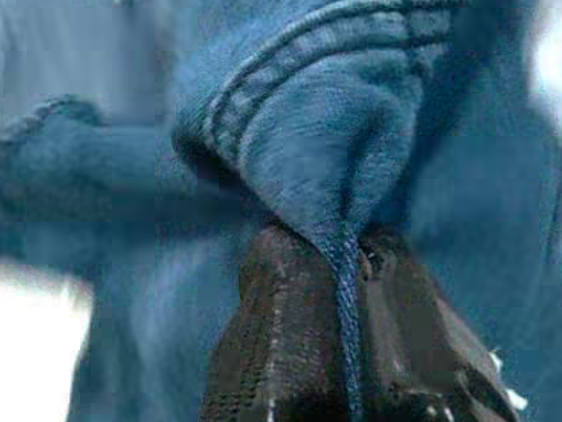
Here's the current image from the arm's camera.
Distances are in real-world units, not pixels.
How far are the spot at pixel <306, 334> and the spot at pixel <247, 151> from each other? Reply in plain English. Estimated: 33 mm.
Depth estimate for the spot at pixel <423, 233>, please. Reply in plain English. About 113 mm.
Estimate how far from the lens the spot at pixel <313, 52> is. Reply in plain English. About 85 mm.
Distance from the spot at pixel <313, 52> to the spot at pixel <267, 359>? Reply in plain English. I'd say 49 mm.
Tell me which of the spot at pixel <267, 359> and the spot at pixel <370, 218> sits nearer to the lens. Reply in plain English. The spot at pixel <267, 359>, by the look of it.
